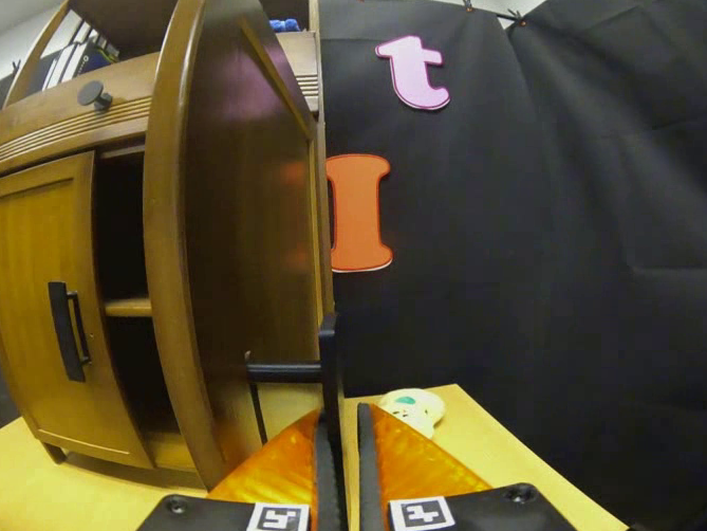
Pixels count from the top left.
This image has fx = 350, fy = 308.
Can you tell how far point (x=414, y=367) is from the camera? Measure in m.

0.908

Can you tell how far point (x=125, y=131) is from the camera? Measure in m.

0.326

In this picture, how far from the camera is point (x=382, y=113)? Measure in m.

0.828

camera to point (x=110, y=468) distance pls
Measure in m.

0.418

